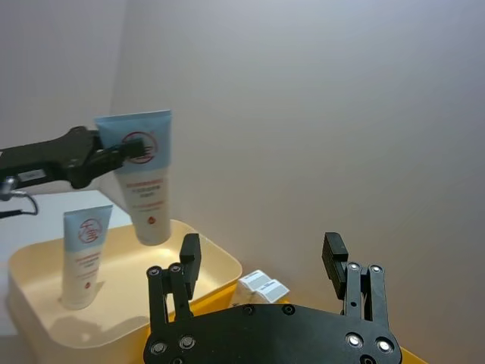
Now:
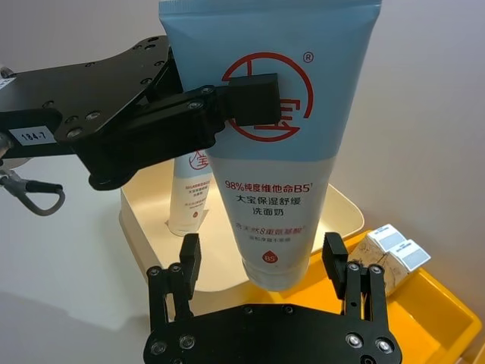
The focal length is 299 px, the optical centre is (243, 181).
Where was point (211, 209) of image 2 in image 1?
[104, 281]
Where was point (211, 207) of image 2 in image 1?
[105, 278]
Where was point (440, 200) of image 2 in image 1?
[288, 244]
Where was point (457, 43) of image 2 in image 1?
[276, 134]
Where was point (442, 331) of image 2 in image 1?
hidden
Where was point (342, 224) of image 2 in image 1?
[227, 277]
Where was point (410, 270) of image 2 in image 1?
[270, 302]
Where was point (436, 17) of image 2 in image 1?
[261, 118]
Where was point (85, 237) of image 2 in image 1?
out of view
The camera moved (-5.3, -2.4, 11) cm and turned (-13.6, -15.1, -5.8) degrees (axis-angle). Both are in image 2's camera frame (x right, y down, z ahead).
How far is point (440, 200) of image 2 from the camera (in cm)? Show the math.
Match in image 1: (288, 244)
Lens distortion: small
With the camera's turn undone = (288, 244) rotated by (13.6, 15.1, 5.8) degrees = (368, 182)
Shift in x = 368 - 440 = -72 px
Pixels from centre = 368 - 243 = 125 px
Depth = (focal length * move right - pixels from centre * move ahead) / shift = (299 * (-5.3) - 125 * 11) / (-72) = (-1584.7 - 1375) / (-72) = -2959.7 / (-72) = 41.1 cm
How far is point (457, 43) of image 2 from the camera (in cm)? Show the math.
Match in image 1: (276, 134)
Lens distortion: small
With the camera's turn undone = (276, 134) rotated by (13.6, 15.1, 5.8) degrees = (375, 59)
Shift in x = 375 - 457 = -82 px
Pixels from centre = 375 - 243 = 132 px
Depth = (focal length * move right - pixels from centre * move ahead) / shift = (299 * (-5.3) - 132 * 11) / (-82) = (-1584.7 - 1452) / (-82) = -3036.7 / (-82) = 37.0 cm
